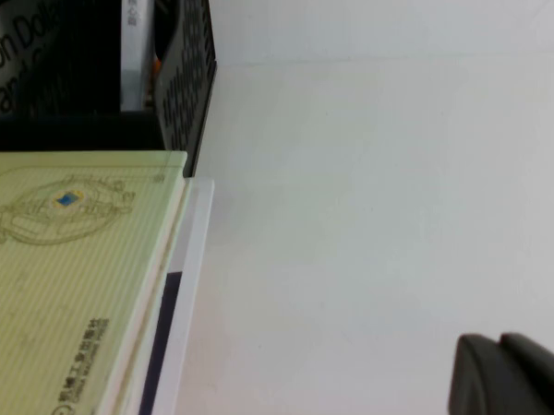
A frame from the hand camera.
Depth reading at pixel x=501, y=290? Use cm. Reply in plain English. 32.7 centimetres.
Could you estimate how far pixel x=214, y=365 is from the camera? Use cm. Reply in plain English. Maybe 29.5 centimetres.
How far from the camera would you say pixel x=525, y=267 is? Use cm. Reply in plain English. 33.9 centimetres, roughly.
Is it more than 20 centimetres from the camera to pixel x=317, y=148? yes
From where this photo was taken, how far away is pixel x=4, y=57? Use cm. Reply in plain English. Around 36.3 centimetres.
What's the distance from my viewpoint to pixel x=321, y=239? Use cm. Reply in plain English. The depth is 36.8 centimetres.
